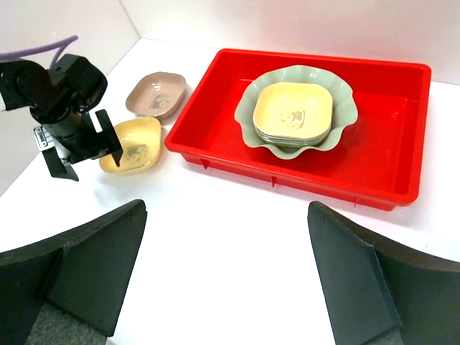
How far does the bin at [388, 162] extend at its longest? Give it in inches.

17.0

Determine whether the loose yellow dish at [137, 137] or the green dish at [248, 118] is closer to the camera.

green dish

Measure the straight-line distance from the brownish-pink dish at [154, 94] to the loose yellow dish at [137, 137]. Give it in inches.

5.5

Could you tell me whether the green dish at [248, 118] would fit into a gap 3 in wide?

no

